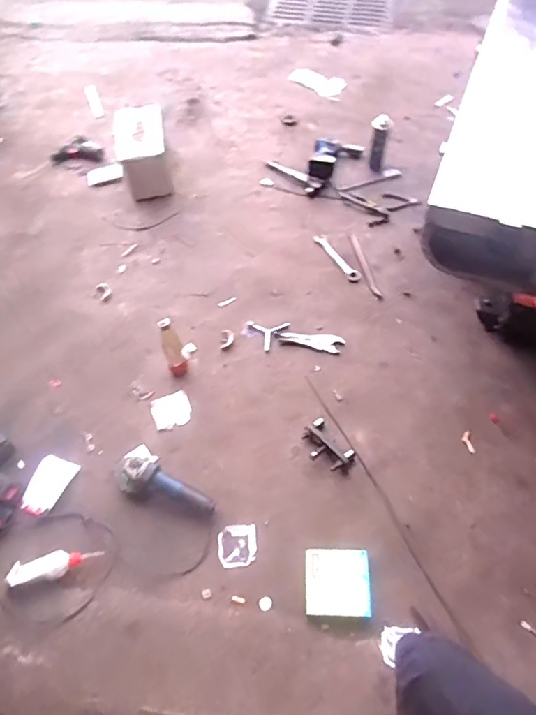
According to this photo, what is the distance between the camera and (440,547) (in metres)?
1.326

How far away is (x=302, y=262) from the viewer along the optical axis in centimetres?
194.7

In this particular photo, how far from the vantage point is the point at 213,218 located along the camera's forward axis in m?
2.077

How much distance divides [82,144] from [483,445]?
1.995 metres

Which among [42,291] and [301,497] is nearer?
[301,497]

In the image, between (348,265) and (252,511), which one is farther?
(348,265)

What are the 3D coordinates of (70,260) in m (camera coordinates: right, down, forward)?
(-0.735, -0.360, 1.916)

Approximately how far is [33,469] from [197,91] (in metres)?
2.037

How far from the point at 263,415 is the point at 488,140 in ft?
3.893

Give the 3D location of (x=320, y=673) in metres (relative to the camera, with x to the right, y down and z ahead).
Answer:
(0.122, 0.733, 1.193)

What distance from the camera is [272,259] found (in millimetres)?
1972

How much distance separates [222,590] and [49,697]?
0.446 metres

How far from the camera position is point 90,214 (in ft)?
6.608

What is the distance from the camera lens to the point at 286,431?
1527 mm

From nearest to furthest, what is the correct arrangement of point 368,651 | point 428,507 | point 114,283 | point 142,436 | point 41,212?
point 368,651
point 428,507
point 142,436
point 114,283
point 41,212

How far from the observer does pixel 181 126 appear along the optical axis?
2.160 meters

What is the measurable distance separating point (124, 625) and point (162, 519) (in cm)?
26.4

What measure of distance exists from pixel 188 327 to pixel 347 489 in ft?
2.481

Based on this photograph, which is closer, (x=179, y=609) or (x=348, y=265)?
(x=179, y=609)

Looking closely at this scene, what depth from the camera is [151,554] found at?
1349mm

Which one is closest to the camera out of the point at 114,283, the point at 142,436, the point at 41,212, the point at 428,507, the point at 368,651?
the point at 368,651

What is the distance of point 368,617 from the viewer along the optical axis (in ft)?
4.095

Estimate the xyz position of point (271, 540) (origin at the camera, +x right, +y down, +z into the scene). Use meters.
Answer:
(0.010, 0.481, 1.355)
